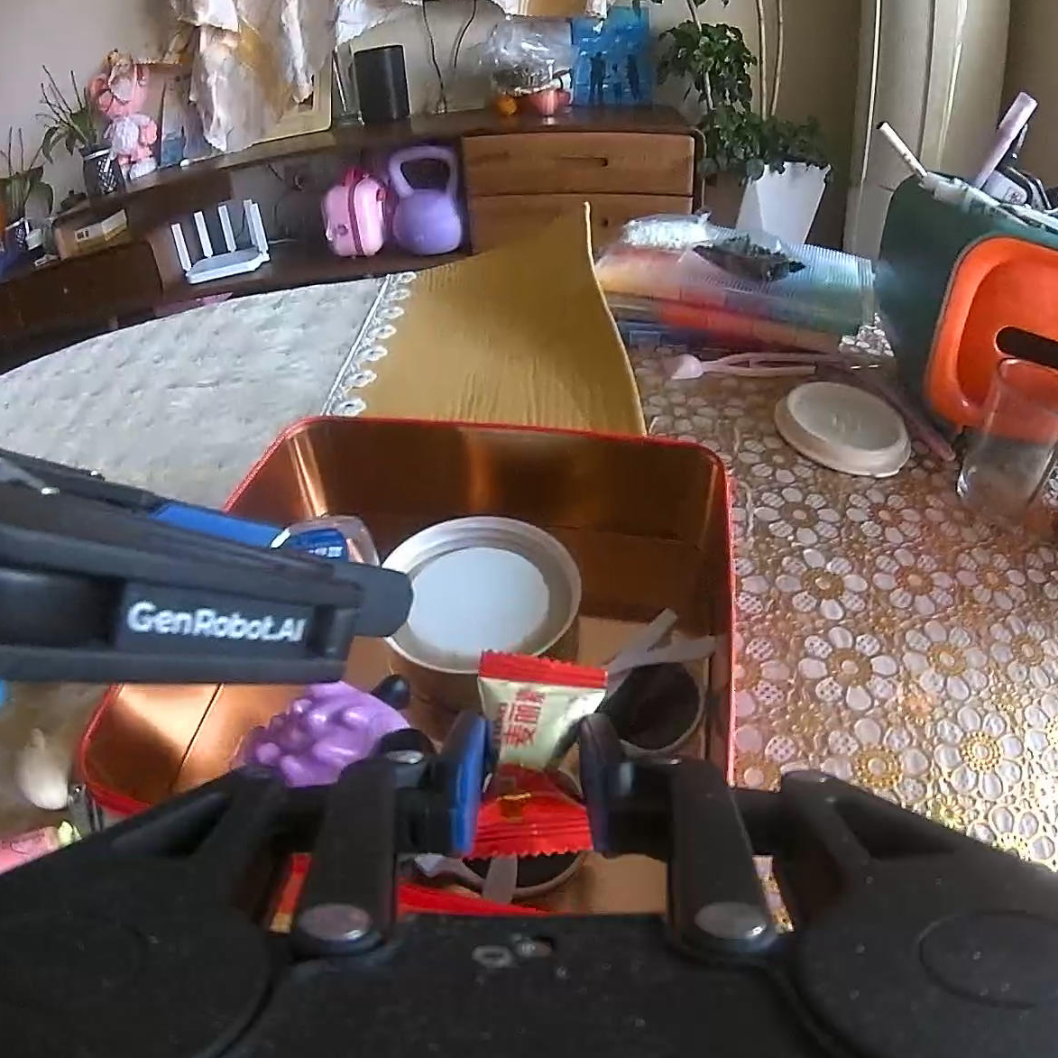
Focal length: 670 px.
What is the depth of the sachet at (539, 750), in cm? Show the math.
Actual size ≈ 4.3 cm
Edge pixels: (536, 855), (543, 658)
Apparent size = √((543 - 536)² + (855 - 658)²) = 197 px
Distance = focal length × actual size / apparent size = 670 × 4.3 / 197 = 14.6 cm
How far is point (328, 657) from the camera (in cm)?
11.9
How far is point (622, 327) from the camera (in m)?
0.433
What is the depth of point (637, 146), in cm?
122.6
